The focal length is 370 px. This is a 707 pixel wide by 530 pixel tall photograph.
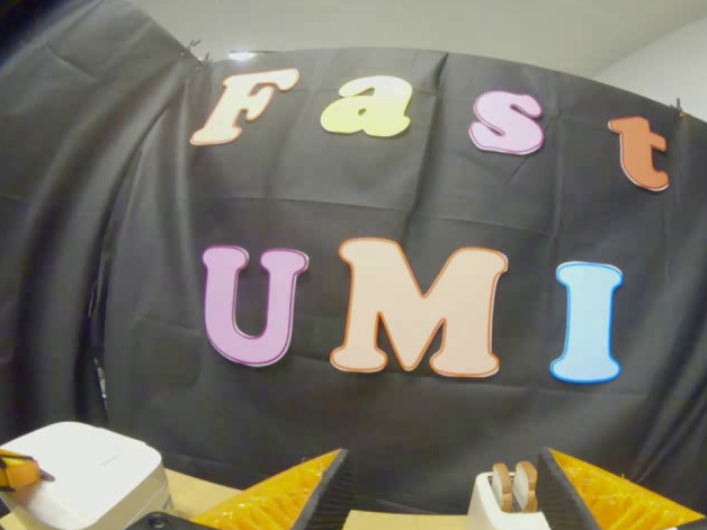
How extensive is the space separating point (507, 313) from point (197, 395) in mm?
767

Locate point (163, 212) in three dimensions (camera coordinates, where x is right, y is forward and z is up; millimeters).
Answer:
(-526, 886, 175)

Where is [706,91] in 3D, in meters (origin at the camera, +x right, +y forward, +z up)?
(1.435, 0.845, 1.007)

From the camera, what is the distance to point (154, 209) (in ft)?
2.900

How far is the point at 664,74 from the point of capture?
114.0cm

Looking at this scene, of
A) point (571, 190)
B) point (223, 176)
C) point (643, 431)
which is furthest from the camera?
point (223, 176)

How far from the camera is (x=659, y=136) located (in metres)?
0.792

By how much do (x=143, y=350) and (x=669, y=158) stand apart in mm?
1638

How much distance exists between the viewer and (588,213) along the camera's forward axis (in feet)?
2.487

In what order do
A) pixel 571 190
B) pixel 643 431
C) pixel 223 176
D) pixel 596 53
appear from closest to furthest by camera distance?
pixel 643 431, pixel 571 190, pixel 223 176, pixel 596 53

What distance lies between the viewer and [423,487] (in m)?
0.672

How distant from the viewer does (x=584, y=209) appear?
0.762 metres

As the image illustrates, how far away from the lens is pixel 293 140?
88.9 cm

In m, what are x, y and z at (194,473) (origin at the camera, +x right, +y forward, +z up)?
(-0.462, 0.735, -0.570)

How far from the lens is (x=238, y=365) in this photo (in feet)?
2.587

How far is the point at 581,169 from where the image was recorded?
798mm

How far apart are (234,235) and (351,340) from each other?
0.399 metres

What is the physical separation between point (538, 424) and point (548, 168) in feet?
2.384

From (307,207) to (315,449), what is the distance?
2.081 feet

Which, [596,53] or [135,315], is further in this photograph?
[596,53]

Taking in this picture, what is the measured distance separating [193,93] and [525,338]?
125.5 centimetres

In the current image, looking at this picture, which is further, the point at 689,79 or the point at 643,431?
the point at 689,79

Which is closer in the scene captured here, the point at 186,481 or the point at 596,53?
the point at 186,481
